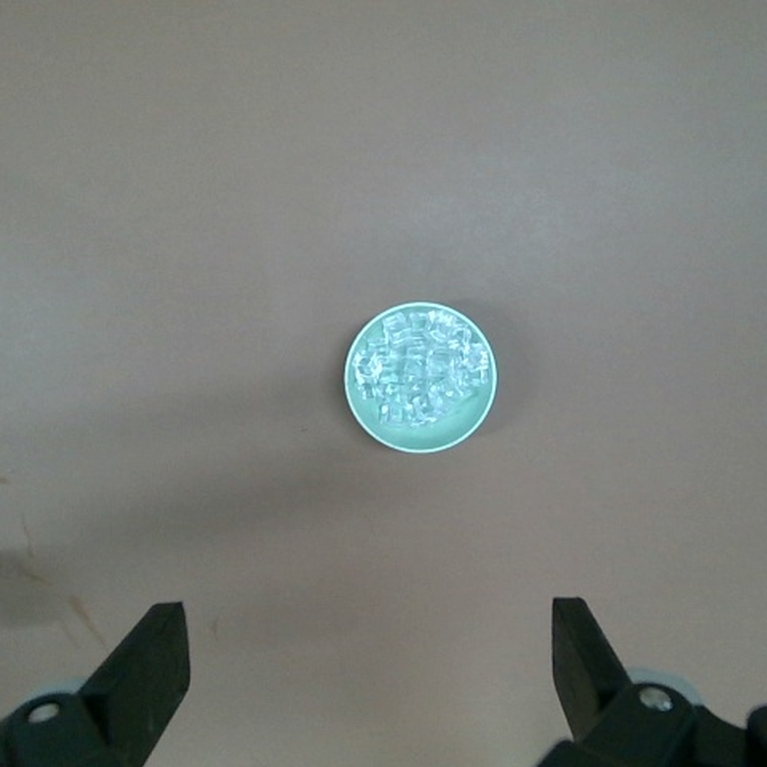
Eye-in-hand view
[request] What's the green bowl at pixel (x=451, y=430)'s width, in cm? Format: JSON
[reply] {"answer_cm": 13.3}
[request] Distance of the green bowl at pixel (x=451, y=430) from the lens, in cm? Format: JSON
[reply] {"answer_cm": 56.1}
